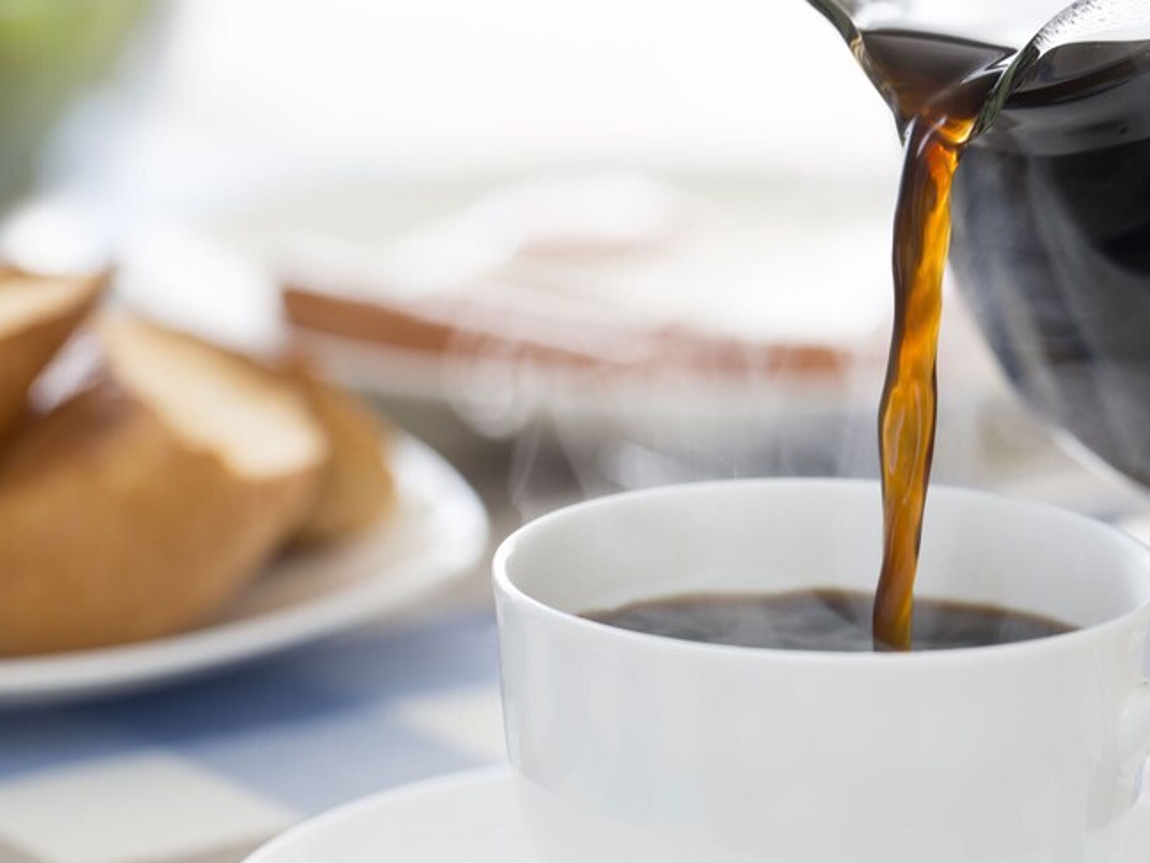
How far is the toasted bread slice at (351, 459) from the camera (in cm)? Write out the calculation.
Opposite edges: (305, 364), (312, 546)
Real size ~ 3.3 cm
Apparent size = sqrt((312 - 305)**2 + (546 - 364)**2) = 182 px
Focal length ~ 4710 px
Distance = focal length * real size / apparent size = 4710 * 3.3 / 182 = 85.4 cm
